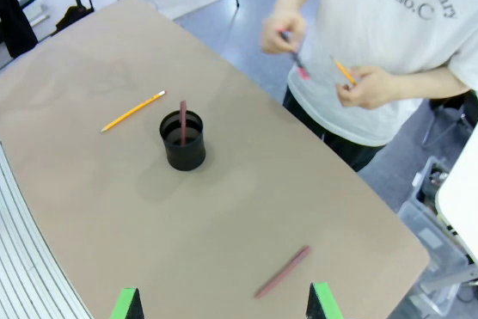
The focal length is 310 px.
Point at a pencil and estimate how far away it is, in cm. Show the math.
Location: (304, 250)
Endpoints: (256, 297), (310, 246)
Span in the image = √((310 - 256)² + (297 - 246)²) = 74 px
Real span ≈ 14.0 cm
Distance = focal length · real span / span in the image = 310 · 14.0 / 74 = 58.6 cm
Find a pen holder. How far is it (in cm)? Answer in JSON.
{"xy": [186, 157], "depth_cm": 59.6}
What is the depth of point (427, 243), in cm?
146.2
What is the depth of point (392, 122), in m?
0.696
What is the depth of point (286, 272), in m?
0.559
